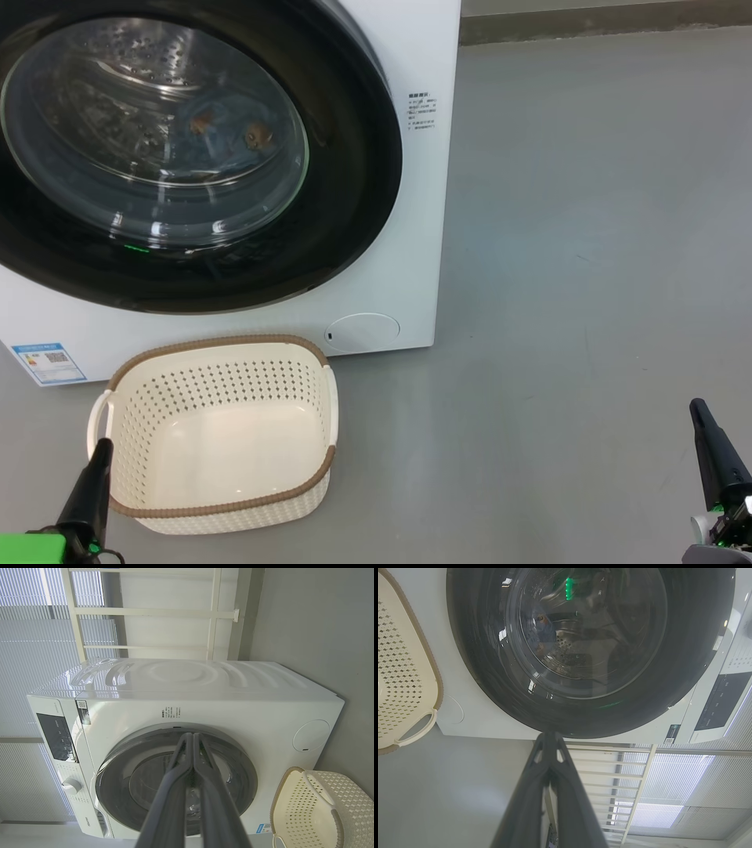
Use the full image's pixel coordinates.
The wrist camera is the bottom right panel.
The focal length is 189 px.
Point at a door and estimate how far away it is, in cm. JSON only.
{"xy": [492, 676], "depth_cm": 38.6}
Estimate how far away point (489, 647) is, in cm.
36.1
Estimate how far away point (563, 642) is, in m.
0.404
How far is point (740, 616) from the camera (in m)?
0.305
